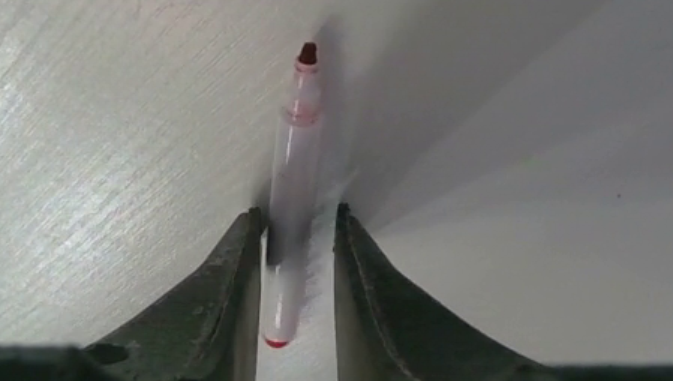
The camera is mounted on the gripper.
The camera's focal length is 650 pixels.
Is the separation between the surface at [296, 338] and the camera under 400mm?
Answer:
Yes
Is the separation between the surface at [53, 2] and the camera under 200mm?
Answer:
Yes
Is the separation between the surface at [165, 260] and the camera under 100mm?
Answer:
No
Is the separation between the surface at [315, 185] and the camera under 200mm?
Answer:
Yes
